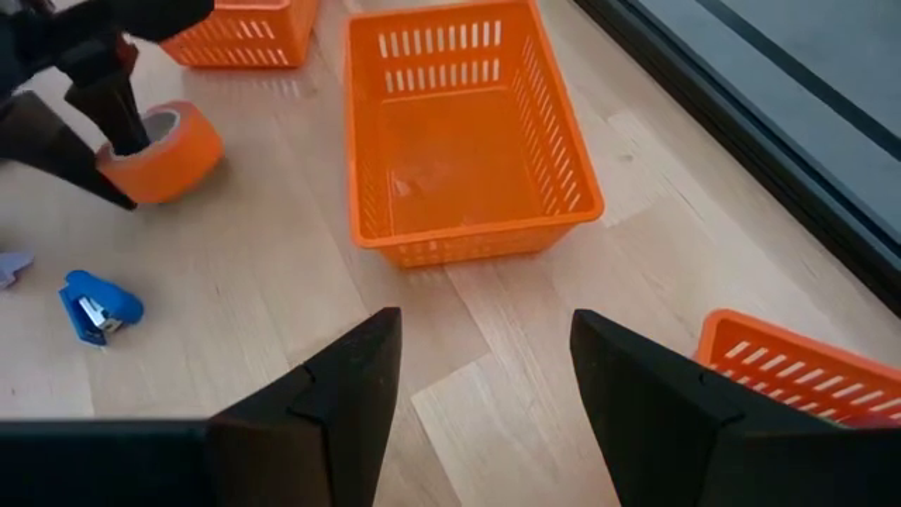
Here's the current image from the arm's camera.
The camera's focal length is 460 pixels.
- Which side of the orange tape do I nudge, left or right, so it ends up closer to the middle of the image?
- left
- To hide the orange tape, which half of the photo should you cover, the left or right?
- left
